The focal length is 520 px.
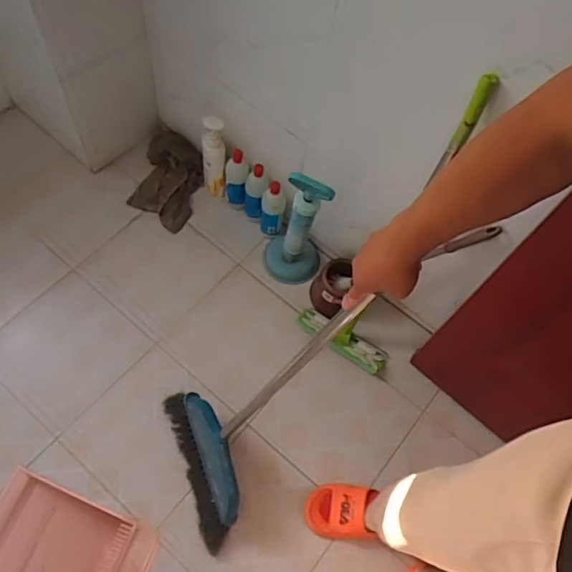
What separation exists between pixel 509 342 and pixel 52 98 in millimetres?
1373

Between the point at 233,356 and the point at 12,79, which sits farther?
the point at 12,79

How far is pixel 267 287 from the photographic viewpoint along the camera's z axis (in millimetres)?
1463

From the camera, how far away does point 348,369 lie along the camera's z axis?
132.1 cm

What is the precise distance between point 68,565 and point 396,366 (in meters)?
0.857

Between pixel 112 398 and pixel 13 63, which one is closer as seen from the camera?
pixel 112 398

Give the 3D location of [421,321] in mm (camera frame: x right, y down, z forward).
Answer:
(362, 95, 1390)

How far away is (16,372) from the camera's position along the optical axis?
1292 mm

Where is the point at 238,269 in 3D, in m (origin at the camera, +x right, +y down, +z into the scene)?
(-0.136, -0.046, 1.486)

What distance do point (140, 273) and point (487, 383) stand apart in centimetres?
92.4

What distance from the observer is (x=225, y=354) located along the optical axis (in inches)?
52.79

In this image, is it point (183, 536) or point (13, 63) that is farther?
point (13, 63)

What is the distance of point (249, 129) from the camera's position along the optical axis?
4.502 ft

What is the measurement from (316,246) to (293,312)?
22.4 centimetres

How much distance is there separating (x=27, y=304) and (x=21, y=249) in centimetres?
17.2

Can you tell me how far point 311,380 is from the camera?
1301 millimetres

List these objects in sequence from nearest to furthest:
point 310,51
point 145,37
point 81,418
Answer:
point 310,51 → point 81,418 → point 145,37

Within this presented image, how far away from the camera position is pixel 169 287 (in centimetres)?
141.0

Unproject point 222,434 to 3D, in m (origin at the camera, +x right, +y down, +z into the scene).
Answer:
(-0.128, 0.300, 1.051)

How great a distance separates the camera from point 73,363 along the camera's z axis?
1.315 metres

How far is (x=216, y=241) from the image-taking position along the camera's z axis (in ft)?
5.089

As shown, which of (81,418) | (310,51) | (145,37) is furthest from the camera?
(145,37)

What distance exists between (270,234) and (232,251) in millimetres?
132
